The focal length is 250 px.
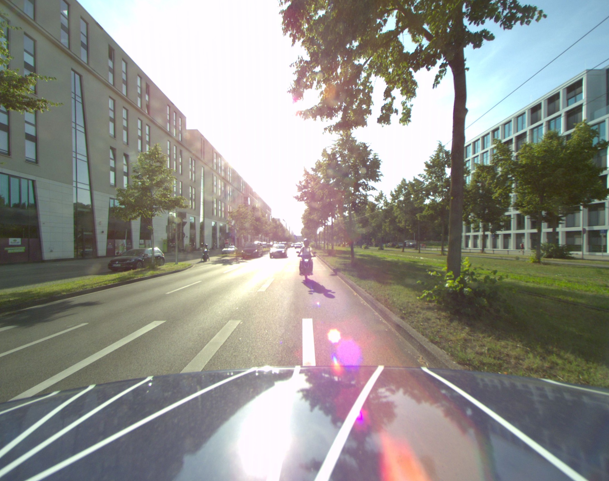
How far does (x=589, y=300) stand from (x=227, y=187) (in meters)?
72.8

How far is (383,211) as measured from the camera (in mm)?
43321

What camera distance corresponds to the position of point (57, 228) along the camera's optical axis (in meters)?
21.4

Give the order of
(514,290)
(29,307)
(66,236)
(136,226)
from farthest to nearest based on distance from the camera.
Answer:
(136,226), (66,236), (514,290), (29,307)

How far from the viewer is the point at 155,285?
1067 centimetres

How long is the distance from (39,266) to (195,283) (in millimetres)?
17839

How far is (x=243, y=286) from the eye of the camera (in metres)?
9.78

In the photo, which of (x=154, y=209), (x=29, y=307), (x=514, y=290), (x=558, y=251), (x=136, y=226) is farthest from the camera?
(x=136, y=226)

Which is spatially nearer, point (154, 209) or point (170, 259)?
point (154, 209)

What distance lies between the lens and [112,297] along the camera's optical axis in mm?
8236

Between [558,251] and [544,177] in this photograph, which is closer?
[544,177]

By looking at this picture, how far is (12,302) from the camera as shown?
6960 mm

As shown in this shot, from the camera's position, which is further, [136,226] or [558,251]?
[136,226]

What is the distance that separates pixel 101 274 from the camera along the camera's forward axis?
15.2 m

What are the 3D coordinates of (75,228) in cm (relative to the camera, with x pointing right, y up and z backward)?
(-2224, 113, -2330)

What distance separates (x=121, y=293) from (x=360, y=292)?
28.2ft

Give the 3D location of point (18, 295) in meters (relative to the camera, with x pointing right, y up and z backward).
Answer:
(-9.84, -1.89, -8.19)

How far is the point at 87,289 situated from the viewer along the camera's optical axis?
29.6 ft

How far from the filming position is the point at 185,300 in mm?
7513

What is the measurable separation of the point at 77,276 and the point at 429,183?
30.4 m

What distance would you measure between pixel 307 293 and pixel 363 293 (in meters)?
1.90

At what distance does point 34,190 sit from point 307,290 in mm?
25709

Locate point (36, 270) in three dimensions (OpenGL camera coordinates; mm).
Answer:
(-18219, -2041, -16235)
